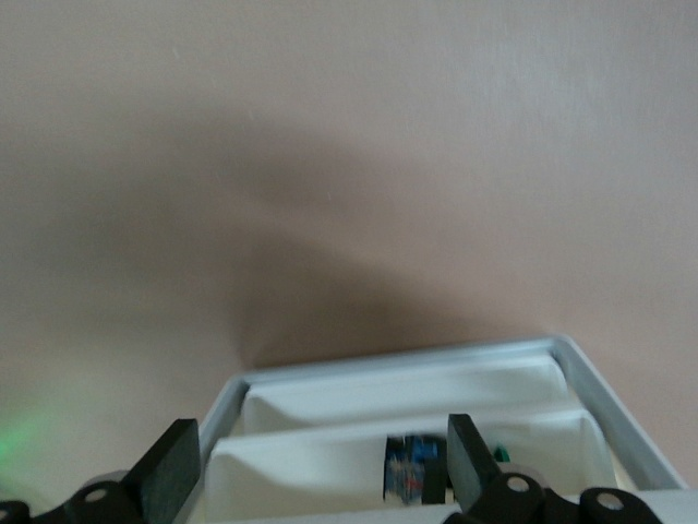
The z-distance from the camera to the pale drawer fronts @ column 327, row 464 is 11 in.
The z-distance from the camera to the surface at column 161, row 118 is 12 in.
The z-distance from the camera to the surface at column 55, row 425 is 17 in.
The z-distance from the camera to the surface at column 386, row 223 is 12 in.
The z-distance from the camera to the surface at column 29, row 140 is 13 in.
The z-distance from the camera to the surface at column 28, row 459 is 18 in.
